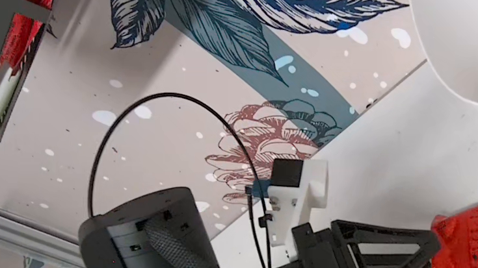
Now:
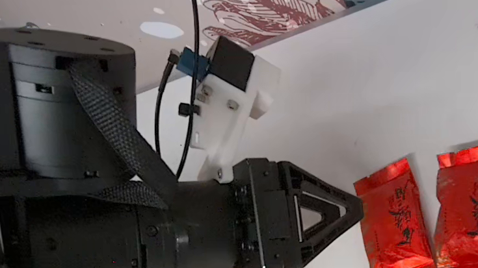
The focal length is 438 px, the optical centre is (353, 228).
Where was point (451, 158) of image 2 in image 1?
hidden
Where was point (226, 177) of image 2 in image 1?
moved
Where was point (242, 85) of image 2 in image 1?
moved
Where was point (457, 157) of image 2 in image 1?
hidden
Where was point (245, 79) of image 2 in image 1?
moved
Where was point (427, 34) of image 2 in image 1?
[366, 150]
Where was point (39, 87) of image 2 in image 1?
moved
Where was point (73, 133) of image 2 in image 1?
moved
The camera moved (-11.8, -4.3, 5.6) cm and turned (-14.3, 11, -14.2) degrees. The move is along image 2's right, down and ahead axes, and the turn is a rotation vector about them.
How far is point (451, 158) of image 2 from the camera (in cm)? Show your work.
In image 1: hidden, so can't triangulate
Depth by eye ≈ 34.9 cm
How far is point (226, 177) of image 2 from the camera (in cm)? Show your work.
In image 1: it moved, so can't triangulate
Depth by eye ≈ 27.0 cm
